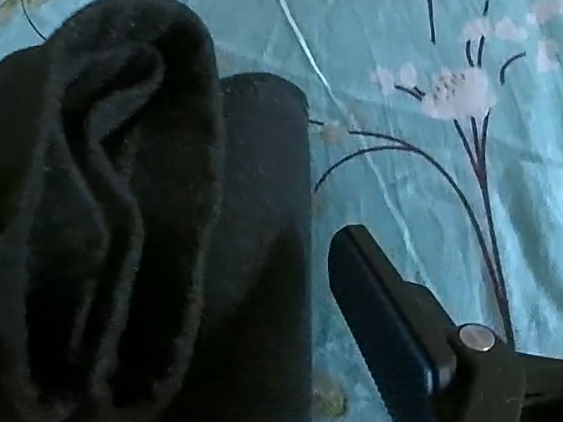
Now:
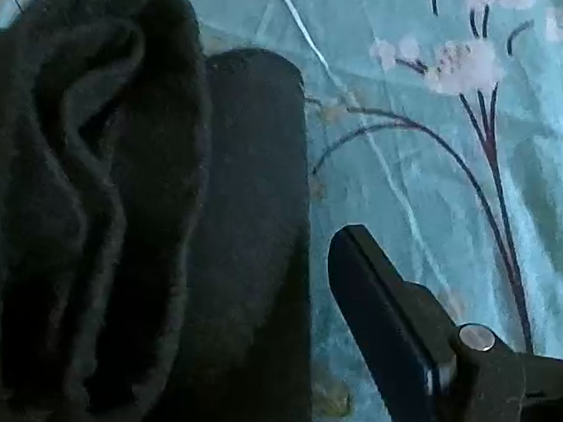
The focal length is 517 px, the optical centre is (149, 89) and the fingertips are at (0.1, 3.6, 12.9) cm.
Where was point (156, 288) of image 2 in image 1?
[172, 294]
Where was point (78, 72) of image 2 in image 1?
[100, 92]
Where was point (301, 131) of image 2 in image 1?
[305, 150]
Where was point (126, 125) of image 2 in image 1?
[142, 141]
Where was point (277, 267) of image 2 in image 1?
[281, 276]
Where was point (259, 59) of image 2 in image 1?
[268, 83]
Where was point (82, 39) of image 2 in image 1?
[105, 62]
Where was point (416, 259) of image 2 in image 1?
[409, 273]
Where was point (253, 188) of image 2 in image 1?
[262, 203]
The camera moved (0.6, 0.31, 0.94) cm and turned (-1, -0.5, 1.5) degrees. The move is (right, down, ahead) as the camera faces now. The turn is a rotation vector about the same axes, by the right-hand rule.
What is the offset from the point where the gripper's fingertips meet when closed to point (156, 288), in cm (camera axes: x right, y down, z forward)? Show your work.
Match in image 1: (172, 294)
Lens distortion: large, but it mostly cancels out here
With the camera's turn undone = (172, 294) rotated by (1, 0.5, -1.5) degrees = (182, 283)
Disparity in x = 182 - 156 = 26 px
Pixels from centre = 182 - 149 = 33 px
Depth = (focal length · move right - pixels from centre · move ahead) / disparity = (517 · 0.6 - 33 · 0.94) / 26 = (310.2 - 31.02) / 26 = 279.18 / 26 = 10.7 cm
Right of the camera ≈ 0.2 cm
Down from the camera ≈ 4.3 cm
Offset = (right, down, depth) - fingertips = (0.2, 4.3, 10.7) - (0.1, 3.6, 12.9) = (0.1, 0.7, -2.2) cm
Between the fingers? yes
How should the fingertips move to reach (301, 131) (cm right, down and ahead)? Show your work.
Match in image 1: (305, 150)
Lens distortion: too large to triangulate
Depth by eye ≈ 13.7 cm
Right of the camera ≈ 4.2 cm
Down from the camera ≈ 1.1 cm
Offset = (right, down, depth) - fingertips = (4.2, 1.1, 13.7) - (0.1, 3.6, 12.9) = (4.1, -2.5, 0.8) cm
Between the fingers? no
